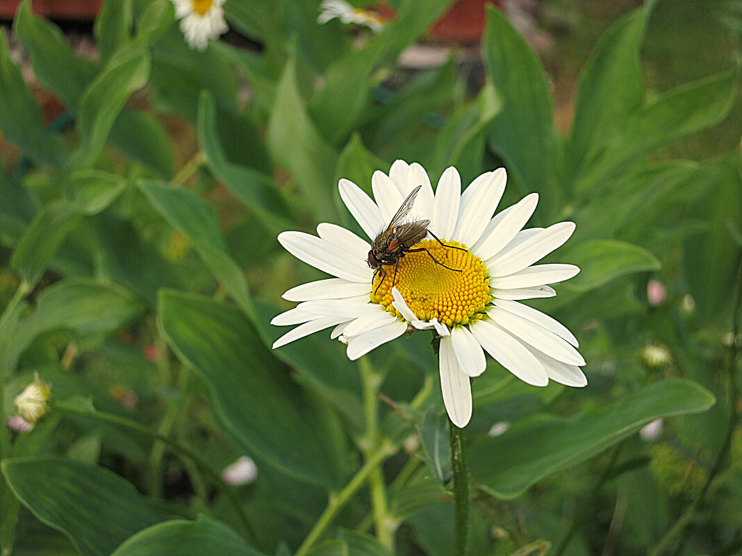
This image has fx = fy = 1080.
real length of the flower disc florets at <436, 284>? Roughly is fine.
approx. 0.02 meters
